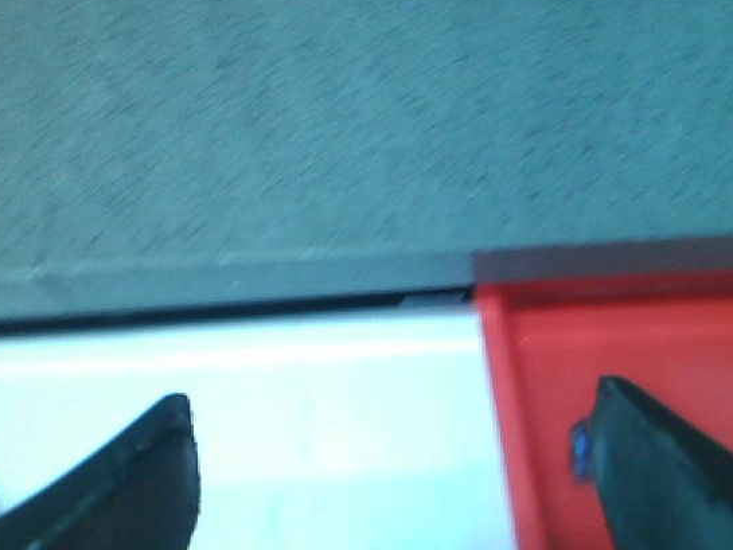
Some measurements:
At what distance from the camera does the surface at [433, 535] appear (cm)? 34.0
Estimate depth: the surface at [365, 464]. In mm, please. 362
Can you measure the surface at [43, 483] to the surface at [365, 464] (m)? 0.176
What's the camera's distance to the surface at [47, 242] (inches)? 13.4
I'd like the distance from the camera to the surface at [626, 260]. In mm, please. 331
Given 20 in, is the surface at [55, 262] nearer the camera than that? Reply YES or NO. YES
